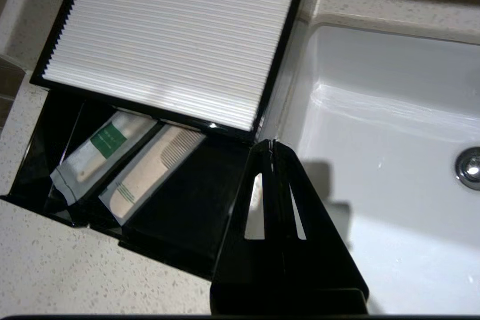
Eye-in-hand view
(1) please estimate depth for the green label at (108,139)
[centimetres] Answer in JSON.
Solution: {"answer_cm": 27.1}
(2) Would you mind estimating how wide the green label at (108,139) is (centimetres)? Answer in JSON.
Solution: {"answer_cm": 2.8}
